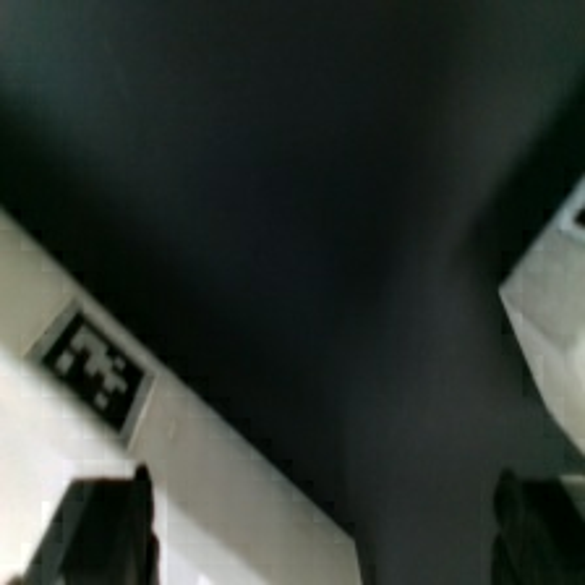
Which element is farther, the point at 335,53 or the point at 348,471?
the point at 348,471

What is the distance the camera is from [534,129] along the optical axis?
0.118 meters

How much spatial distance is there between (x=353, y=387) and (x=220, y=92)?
62 mm

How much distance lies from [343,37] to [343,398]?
59 millimetres

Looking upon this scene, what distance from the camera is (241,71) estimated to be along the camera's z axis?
0.110 m

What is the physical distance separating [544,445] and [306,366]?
3.15 inches

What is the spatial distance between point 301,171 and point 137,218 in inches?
1.81

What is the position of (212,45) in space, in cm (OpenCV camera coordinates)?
(-2.2, -3.6, 10.8)

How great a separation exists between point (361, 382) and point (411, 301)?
0.020m

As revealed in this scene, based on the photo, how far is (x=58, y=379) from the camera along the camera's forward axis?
0.311ft

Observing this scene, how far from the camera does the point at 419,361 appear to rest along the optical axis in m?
0.127

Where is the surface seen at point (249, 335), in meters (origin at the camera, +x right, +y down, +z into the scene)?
(-0.014, 0.008, 0.122)

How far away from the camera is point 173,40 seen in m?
0.108

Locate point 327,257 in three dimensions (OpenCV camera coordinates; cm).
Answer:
(0.9, -0.5, 12.0)

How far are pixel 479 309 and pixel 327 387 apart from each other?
48mm

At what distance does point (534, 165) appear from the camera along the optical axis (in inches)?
4.73

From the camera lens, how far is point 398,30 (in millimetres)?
111

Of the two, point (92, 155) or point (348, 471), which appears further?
point (348, 471)

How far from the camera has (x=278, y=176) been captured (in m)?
0.115

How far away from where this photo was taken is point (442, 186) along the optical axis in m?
0.119
